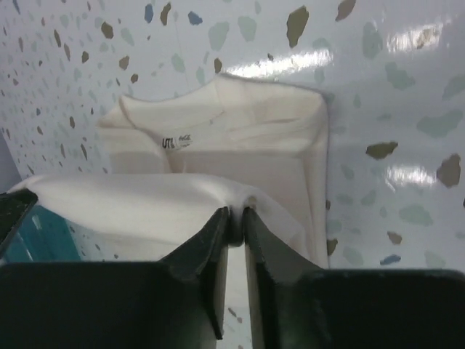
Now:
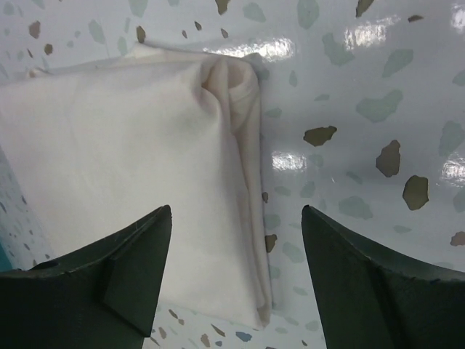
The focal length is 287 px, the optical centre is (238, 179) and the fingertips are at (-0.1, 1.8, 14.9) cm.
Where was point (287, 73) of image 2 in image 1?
[351, 96]
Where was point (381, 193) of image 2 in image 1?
[442, 202]
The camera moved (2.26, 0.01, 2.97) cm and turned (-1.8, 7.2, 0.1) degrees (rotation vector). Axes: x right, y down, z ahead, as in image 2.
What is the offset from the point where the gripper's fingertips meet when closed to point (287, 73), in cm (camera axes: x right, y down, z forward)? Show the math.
Match in image 1: (351, 96)
Lens distortion: small
With the camera's turn undone = (351, 96) rotated by (1.8, -7.2, -0.1) degrees = (312, 90)
Shift in x = 312 − 287 = 25 px
Pixels from centre = 312 − 238 = 74 px
Depth = (focal length × move right − pixels from centre × move ahead) ÷ shift = (287 × 2.26 − 74 × 2.97) ÷ 25 = (648.62 − 219.78) ÷ 25 = 428.84 ÷ 25 = 17.2 cm
Right of the camera = (x − centre x) × depth ÷ focal length = (287 − 238) × 17.2 ÷ 287 = 2.9 cm
Down from the camera = (y − centre y) × depth ÷ focal length = (73 − 179) × 17.2 ÷ 287 = -6.4 cm
Offset = (right, down, depth) − fingertips = (2.9, -6.4, 17.2) − (-0.1, 1.8, 14.9) = (3.0, -8.2, 2.3) cm
Between the fingers? no
